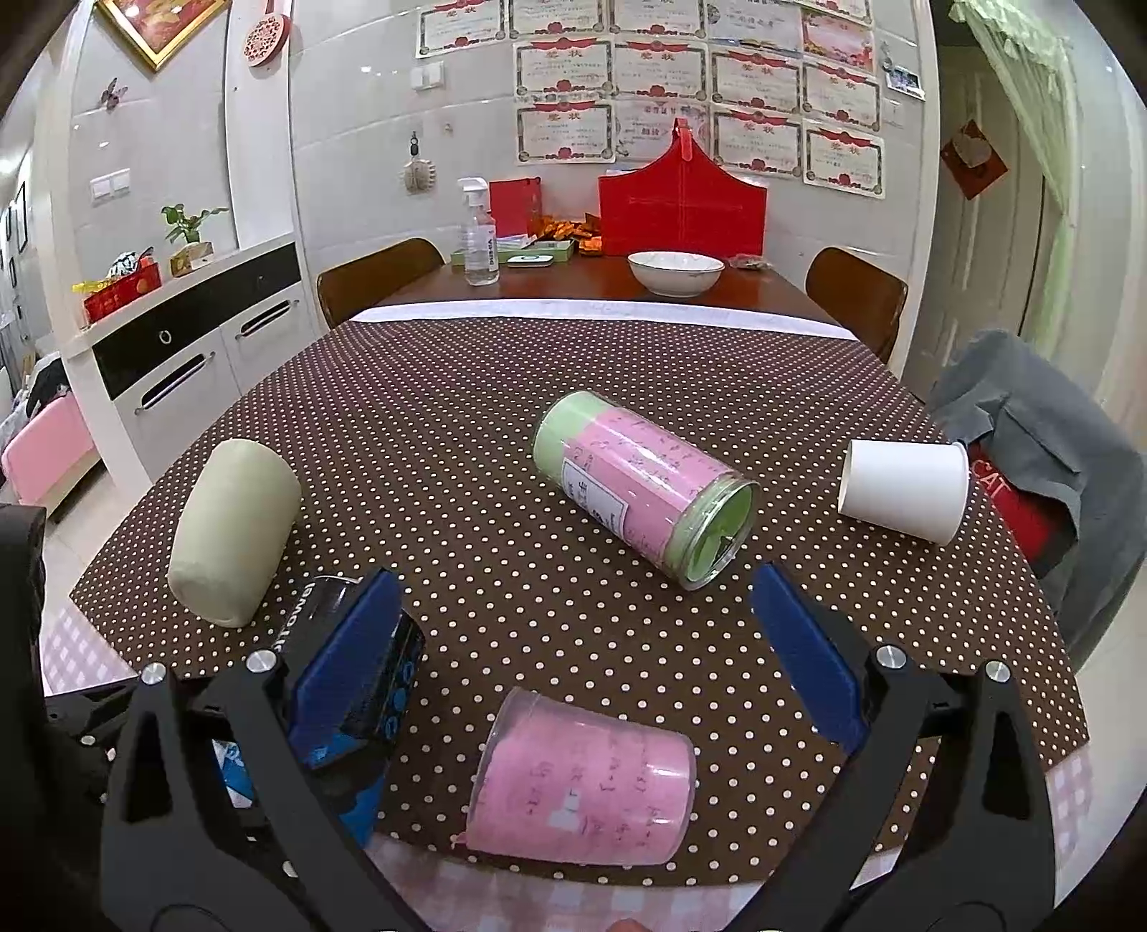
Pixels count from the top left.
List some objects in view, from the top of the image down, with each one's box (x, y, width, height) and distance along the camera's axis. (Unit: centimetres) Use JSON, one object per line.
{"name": "red gift box", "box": [599, 118, 168, 142], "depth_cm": 93.0}
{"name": "red gift box", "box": [490, 177, 52, 60], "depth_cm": 105.9}
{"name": "clear spray bottle", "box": [458, 178, 41, 107], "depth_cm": 79.3}
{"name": "brown chair", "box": [317, 238, 127, 90], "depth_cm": 80.5}
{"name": "brown chair", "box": [805, 247, 103, 116], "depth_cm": 75.4}
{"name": "white bowl", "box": [628, 251, 97, 47], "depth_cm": 67.9}
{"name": "pink and green can", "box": [533, 391, 225, 199], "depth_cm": 21.0}
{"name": "white paper cup", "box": [838, 440, 131, 106], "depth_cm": 22.5}
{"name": "pink plastic cup", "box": [460, 688, 235, 177], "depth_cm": 10.8}

